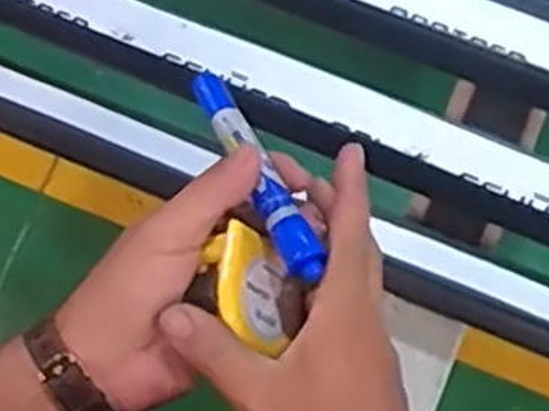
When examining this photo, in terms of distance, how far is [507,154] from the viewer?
2.666ft

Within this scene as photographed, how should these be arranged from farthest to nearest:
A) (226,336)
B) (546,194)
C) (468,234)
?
(468,234)
(546,194)
(226,336)

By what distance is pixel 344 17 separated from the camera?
861mm

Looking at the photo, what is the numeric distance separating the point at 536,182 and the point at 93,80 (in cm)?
40.4

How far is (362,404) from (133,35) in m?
0.492

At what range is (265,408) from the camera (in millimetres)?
449

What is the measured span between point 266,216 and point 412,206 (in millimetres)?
387

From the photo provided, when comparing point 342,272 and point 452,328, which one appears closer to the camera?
point 342,272

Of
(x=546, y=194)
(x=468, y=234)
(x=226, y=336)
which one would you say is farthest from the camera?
(x=468, y=234)

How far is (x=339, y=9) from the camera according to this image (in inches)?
33.46

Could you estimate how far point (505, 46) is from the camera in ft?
2.625

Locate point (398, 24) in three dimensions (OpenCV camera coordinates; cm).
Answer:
(10.6, -15.4, 83.2)

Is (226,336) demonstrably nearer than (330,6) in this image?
Yes

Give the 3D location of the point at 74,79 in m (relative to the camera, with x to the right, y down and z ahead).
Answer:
(-0.184, -0.117, 0.917)

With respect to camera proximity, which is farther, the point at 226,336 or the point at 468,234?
the point at 468,234

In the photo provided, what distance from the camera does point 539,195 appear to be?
2.548 feet

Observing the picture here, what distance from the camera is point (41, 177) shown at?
5.973 feet

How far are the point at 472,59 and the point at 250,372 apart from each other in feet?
1.494

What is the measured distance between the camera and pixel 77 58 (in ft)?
2.954

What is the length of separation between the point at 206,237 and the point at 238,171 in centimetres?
3.6

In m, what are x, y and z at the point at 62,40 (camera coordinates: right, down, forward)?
(-0.188, -0.148, 0.883)

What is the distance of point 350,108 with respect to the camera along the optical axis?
81.9 cm

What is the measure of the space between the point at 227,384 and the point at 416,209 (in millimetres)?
435
